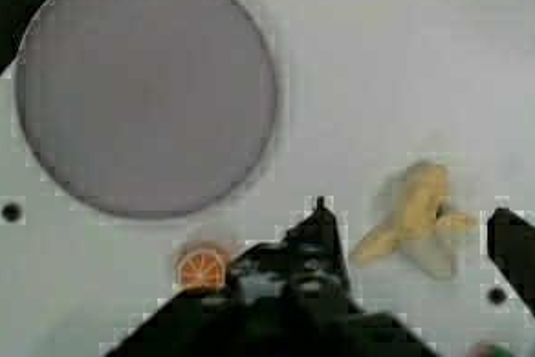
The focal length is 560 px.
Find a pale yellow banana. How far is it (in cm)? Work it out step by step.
Location: (411, 220)
Endpoints: (394, 212), (453, 259)
Apparent span = sqrt((453 - 394)**2 + (259 - 212)**2) = 75 px
Real span ~ 7.6 cm
Depth = focal length * real span / apparent span = 560 * 7.6 / 75 = 56.7 cm
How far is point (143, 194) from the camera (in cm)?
55.4
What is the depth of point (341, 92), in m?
0.565
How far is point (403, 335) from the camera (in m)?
0.084
